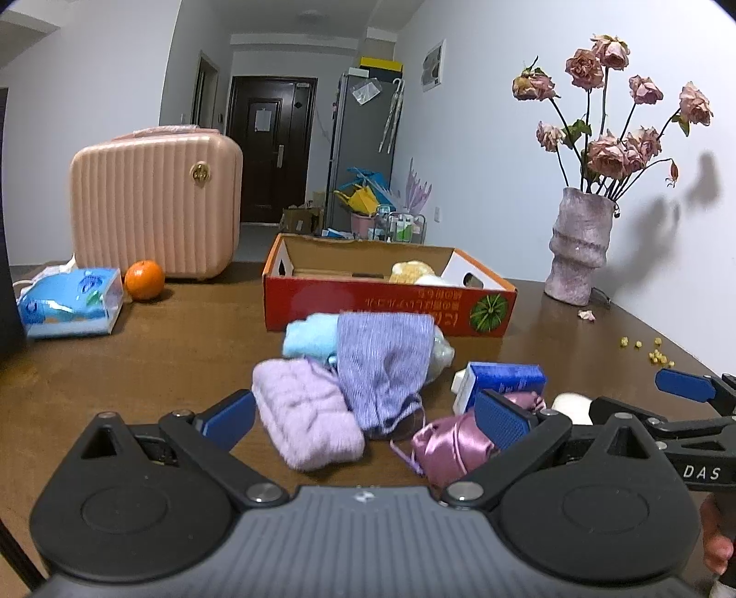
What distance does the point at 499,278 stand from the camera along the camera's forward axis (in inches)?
18.98

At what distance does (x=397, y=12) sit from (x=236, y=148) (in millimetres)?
3210

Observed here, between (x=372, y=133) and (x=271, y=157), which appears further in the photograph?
(x=271, y=157)

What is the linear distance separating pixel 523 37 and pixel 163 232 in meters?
1.471

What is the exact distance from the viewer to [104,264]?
448 millimetres

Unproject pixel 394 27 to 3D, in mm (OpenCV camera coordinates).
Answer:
(292, -2939, 2711)

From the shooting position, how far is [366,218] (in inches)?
102.25

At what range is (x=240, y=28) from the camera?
2.998m

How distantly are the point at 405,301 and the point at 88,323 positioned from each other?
0.391 meters

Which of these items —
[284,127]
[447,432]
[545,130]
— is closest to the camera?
[447,432]

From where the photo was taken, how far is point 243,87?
3.751 meters

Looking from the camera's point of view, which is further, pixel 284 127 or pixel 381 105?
pixel 284 127

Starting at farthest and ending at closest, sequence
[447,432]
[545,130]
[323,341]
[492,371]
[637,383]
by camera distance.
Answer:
[545,130]
[637,383]
[323,341]
[492,371]
[447,432]

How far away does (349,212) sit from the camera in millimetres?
2955

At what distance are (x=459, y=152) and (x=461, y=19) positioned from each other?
92.3 centimetres

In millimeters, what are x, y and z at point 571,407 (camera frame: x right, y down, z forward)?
(186, 90, 263)

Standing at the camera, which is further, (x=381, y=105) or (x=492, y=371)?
(x=381, y=105)

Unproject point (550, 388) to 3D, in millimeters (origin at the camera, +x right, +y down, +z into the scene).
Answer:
(213, 94, 351)

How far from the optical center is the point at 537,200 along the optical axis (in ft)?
3.508

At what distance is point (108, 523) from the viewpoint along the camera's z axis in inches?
1.52

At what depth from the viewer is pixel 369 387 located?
0.886 feet

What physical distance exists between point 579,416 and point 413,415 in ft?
0.500

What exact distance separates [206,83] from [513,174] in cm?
366.2
